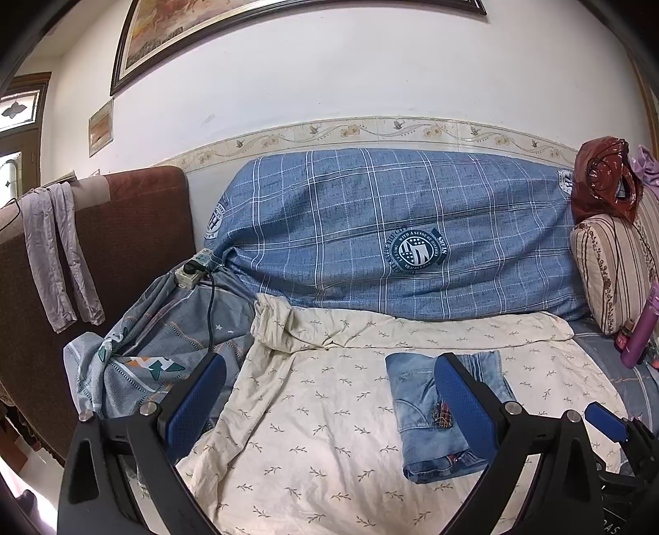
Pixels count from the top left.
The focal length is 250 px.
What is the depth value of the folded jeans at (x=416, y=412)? It's roughly 0.293 m from the lens.
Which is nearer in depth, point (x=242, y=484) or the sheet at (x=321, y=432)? Point (x=242, y=484) is in front.
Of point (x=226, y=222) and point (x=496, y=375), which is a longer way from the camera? Point (x=226, y=222) is further away.
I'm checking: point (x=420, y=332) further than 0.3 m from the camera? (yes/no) Yes.
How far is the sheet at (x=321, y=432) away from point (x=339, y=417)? Around 0.044 m, point to point.
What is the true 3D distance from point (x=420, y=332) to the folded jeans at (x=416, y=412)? Just about 0.274 m.
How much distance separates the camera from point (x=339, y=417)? About 0.372 m from the camera.
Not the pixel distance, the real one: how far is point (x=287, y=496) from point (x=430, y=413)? roughly 0.225 m
